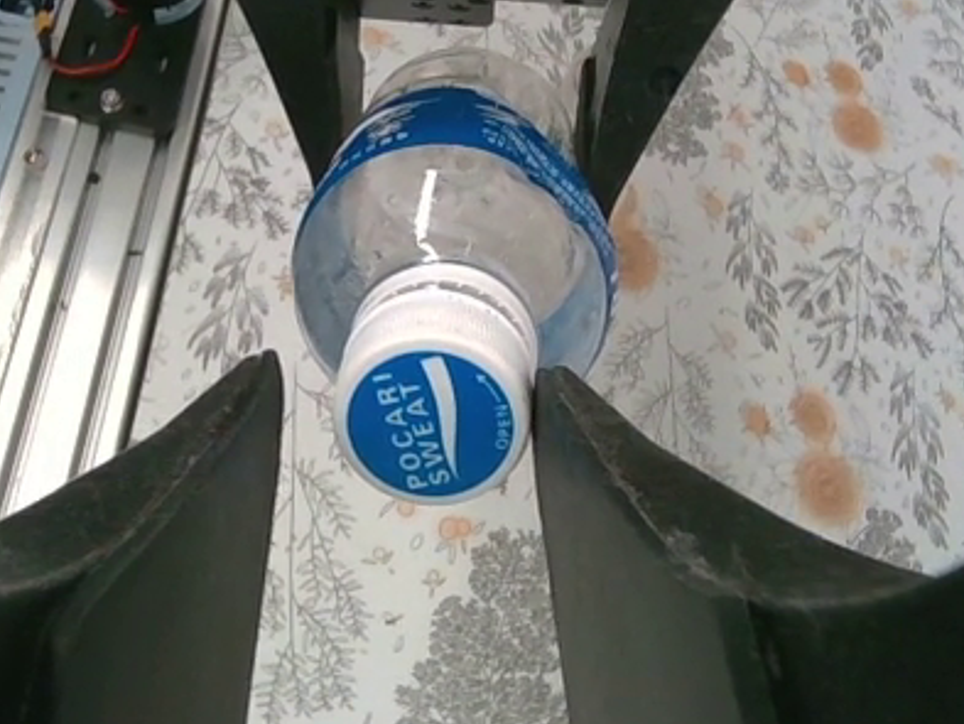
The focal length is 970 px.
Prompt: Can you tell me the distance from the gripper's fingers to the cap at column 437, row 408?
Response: 1.0 cm in a straight line.

